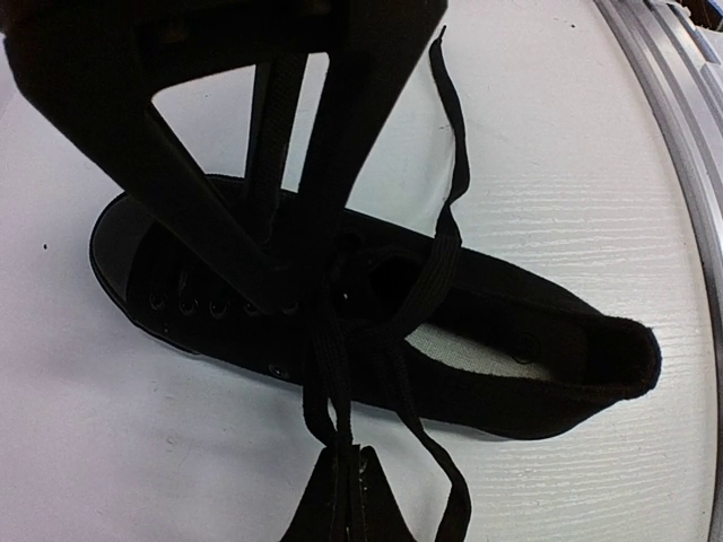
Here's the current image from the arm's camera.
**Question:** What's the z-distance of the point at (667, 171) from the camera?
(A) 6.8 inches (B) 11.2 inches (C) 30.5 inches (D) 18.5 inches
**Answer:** (A)

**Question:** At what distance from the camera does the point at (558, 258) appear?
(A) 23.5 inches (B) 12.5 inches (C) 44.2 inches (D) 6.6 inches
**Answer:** (D)

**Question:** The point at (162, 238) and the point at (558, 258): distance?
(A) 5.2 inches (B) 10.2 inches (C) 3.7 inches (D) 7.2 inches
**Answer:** (D)

